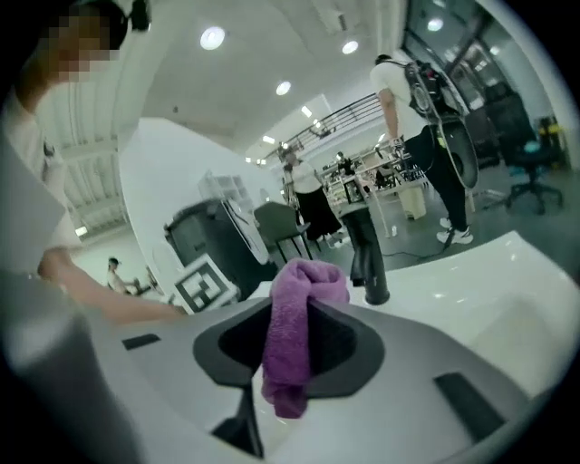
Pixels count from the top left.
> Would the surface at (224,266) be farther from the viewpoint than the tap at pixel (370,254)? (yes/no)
yes
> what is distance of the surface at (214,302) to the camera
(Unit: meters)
0.137 meters from the camera.
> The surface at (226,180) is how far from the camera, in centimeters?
It's 239.1 centimeters away.
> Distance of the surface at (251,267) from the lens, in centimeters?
The depth is 112.5 centimeters.
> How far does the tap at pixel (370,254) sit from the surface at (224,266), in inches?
Around 38.5 inches, point to point.
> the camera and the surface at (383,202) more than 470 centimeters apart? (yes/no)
no
